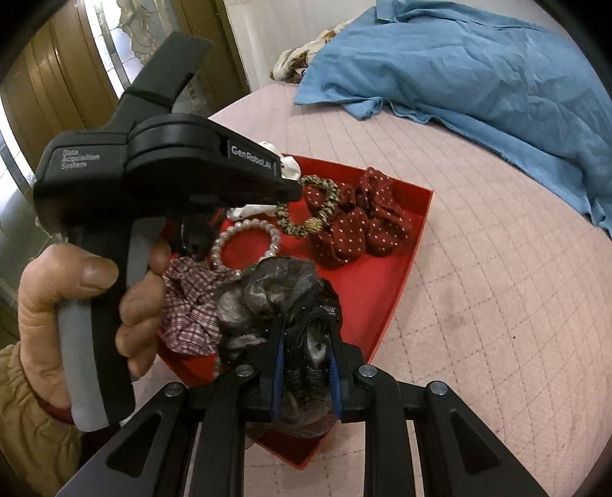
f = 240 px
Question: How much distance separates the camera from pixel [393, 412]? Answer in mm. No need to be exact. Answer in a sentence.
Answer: The camera is 54 millimeters from pixel [393, 412].

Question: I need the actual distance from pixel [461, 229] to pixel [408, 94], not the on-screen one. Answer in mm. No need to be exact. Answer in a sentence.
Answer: The distance is about 344 millimeters.

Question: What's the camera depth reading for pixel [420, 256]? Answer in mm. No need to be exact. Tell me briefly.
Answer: 190 millimeters or so.

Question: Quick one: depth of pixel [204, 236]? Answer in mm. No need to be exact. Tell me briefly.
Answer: 205 millimeters or so.

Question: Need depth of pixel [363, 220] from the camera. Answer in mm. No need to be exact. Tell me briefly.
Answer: Close to 180 millimeters.

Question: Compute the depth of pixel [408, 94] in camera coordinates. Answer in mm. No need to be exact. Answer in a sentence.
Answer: The depth is 345 millimeters.

